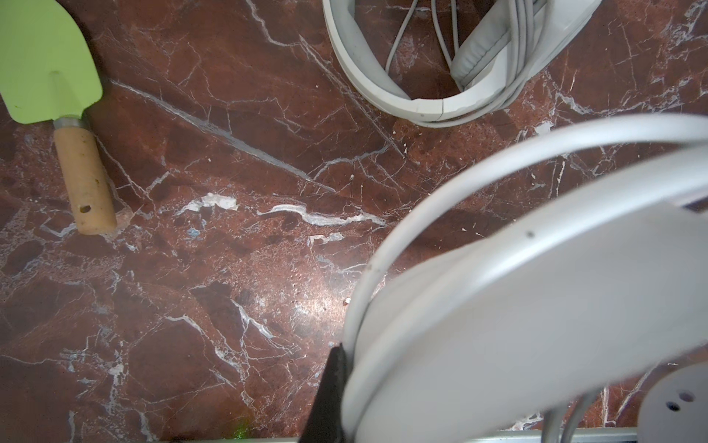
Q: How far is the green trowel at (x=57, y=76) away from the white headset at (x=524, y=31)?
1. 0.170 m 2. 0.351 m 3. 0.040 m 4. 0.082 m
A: 2.
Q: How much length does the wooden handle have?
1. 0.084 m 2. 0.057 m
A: 1.
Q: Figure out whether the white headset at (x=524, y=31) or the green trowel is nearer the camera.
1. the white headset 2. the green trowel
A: 1.
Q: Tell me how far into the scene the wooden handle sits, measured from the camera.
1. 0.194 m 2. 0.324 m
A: 1.
